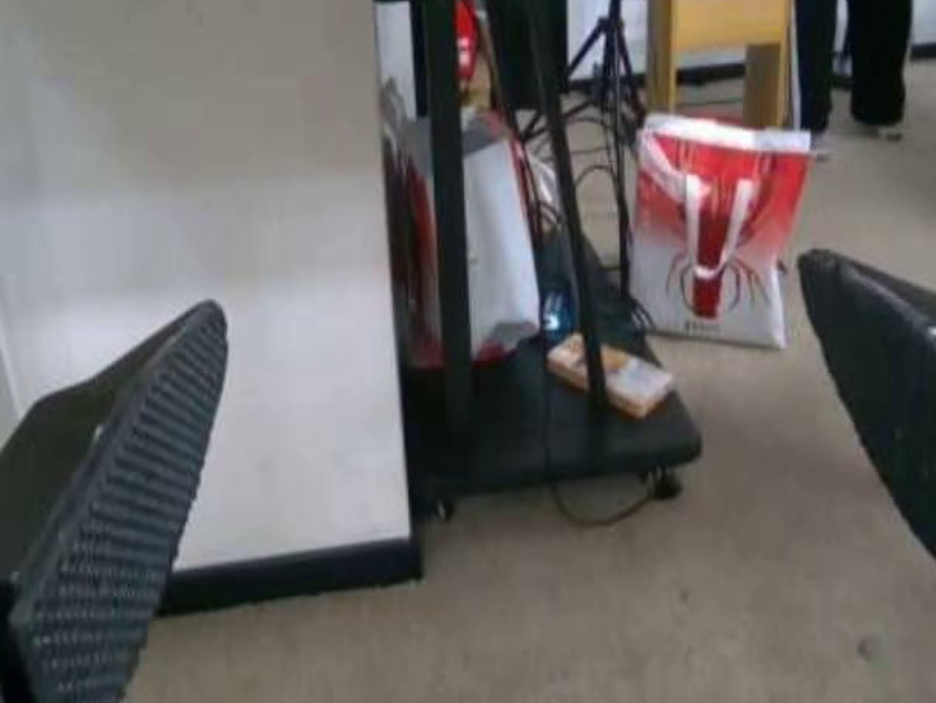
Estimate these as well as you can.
**Width of the red-and-white lobster-print bag at pixel (x=721, y=185) please. Give it in feet.**
0.9

**What's the camera depth reading for the red-and-white lobster-print bag at pixel (x=721, y=185) in feet?**
4.5

